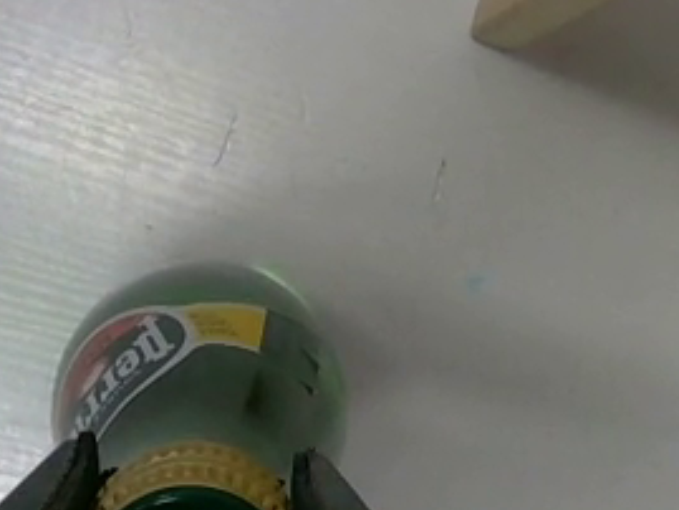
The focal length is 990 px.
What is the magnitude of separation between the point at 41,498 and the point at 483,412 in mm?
210

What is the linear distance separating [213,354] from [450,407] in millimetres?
148

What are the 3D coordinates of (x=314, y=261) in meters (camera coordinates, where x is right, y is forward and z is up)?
(-0.008, 0.300, -0.002)

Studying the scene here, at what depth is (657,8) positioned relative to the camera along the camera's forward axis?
312 mm

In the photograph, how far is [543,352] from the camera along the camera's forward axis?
12.24 inches

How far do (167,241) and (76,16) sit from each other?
0.229ft

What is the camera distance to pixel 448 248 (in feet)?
1.00

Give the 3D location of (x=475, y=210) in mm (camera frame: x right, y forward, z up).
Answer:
(40, 306, 13)

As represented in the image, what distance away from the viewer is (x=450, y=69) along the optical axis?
0.30 metres

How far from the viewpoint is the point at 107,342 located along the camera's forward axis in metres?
0.19

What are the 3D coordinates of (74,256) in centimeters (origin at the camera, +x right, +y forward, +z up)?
(-7.9, 29.0, 0.0)

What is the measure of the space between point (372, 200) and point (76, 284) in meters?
0.09

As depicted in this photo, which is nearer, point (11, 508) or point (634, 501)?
point (11, 508)

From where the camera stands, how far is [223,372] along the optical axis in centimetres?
16.9

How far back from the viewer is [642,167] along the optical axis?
1.027 ft

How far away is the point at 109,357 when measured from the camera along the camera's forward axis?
182mm

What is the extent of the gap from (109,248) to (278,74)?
72 mm

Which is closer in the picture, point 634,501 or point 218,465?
point 218,465

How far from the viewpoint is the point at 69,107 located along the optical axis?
288 millimetres

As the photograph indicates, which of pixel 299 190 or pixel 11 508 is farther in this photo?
pixel 299 190

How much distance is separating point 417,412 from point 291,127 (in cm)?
9.5
